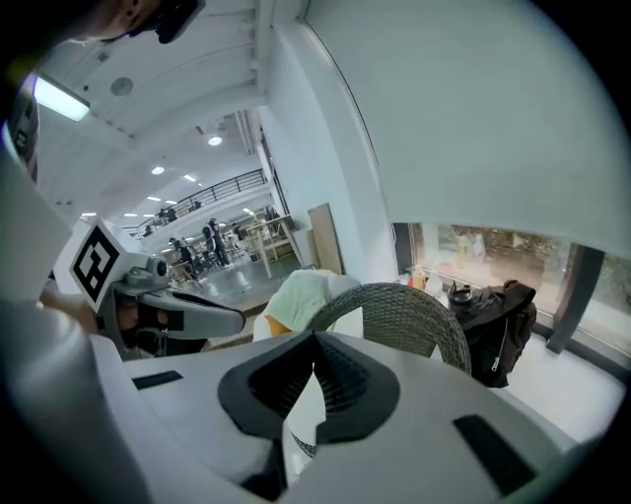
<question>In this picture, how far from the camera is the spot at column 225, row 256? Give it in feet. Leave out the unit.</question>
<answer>14.2</answer>
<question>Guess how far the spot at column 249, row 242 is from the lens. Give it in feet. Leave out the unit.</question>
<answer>11.1</answer>
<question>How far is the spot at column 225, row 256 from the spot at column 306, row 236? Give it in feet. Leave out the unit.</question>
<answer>11.8</answer>
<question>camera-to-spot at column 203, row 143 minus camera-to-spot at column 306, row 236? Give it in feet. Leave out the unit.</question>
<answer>6.9</answer>
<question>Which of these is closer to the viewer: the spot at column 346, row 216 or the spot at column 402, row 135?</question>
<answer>spot at column 402, row 135</answer>
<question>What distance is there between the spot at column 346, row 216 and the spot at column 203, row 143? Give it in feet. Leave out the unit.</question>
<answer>22.8</answer>
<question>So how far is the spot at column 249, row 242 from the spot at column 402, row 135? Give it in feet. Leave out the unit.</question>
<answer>11.4</answer>
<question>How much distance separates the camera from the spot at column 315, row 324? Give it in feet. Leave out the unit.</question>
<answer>1.9</answer>
